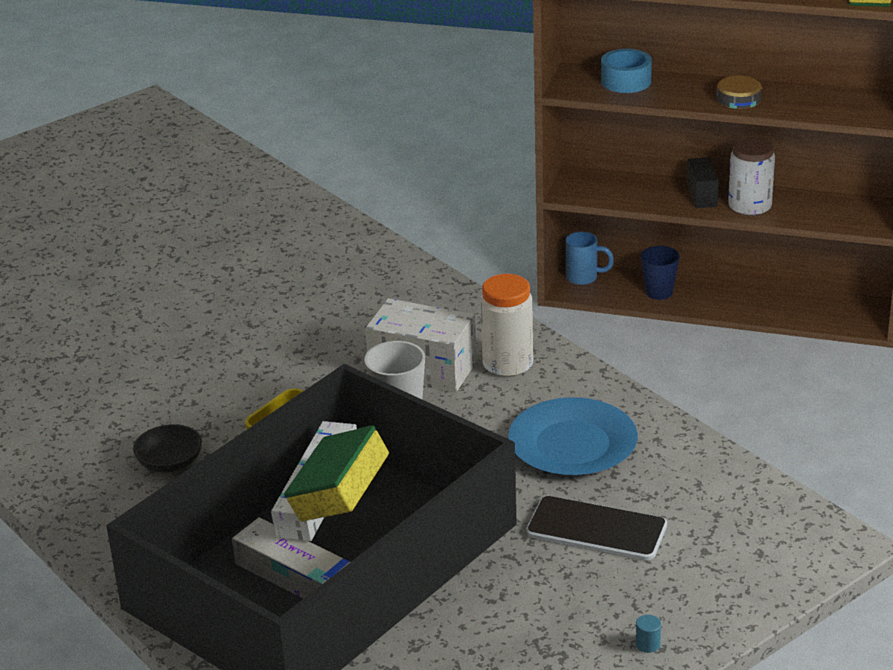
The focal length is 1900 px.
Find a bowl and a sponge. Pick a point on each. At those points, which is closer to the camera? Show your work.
Bowl: at (167, 447), depth ≈ 235.0 cm
Sponge: at (336, 473), depth ≈ 206.2 cm
Depths: 206.2 < 235.0
Closer to the camera: sponge
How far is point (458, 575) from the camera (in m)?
2.14
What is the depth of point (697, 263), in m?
4.04
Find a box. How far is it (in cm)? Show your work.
Position in the image: (432, 336)
Edge pixels: (366, 335), (475, 355)
Size in the image = √((475 - 366)² + (355 - 335)²) = 111 px
True size ≈ 14.4 cm
Depth = focal length · true size / size in the image = 1900 · 14.4 / 111 = 246.5 cm
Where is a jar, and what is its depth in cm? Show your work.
Position in the image: (507, 324)
Edge pixels: (506, 274), (506, 376)
Size in the image = 376 - 274 = 102 px
True size ≈ 13.2 cm
Depth = focal length · true size / size in the image = 1900 · 13.2 / 102 = 245.9 cm
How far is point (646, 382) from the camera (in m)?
3.76
